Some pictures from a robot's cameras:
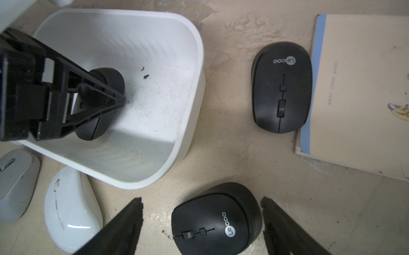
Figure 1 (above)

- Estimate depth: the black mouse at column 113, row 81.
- 19.1 cm.
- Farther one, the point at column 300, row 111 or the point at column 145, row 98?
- The point at column 145, row 98.
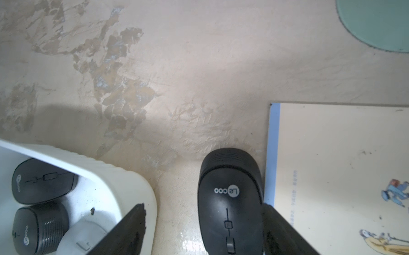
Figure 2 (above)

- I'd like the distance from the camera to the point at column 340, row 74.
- 14.3 cm.
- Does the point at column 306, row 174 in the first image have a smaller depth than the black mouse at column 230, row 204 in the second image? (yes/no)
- No.
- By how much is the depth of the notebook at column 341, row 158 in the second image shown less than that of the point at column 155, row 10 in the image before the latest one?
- 10.9 cm.
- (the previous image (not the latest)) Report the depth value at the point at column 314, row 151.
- 14.7 cm.
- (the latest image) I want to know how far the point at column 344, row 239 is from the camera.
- 12.7 cm.
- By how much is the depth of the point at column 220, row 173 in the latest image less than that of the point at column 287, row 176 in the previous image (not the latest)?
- 2.4 cm.
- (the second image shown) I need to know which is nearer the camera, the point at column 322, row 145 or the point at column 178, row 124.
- The point at column 322, row 145.
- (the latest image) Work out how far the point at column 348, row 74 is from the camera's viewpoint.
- 14.1 cm.
